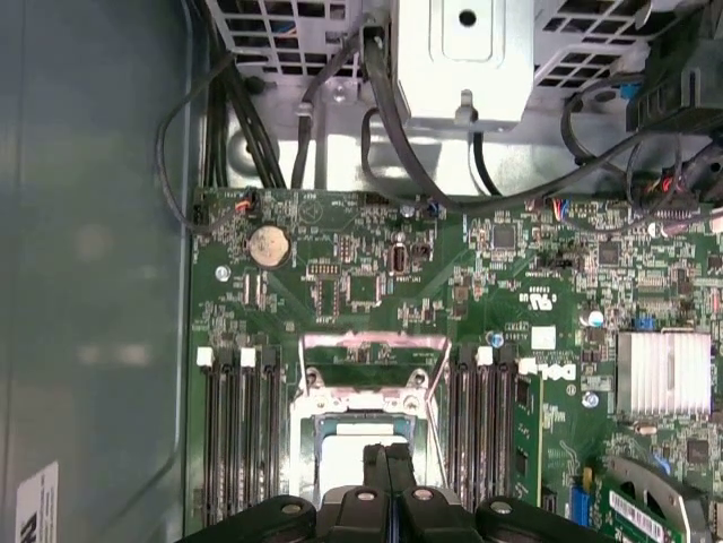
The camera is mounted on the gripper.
Camera-to-pixel x=508, y=406 range in m?
Answer: 0.230
What is the depth value of pixel x=19, y=518 in m?
Answer: 0.110
checking depth order, pixel x=661, y=232 or pixel x=430, y=503 nearer the camera?
Answer: pixel x=430, y=503
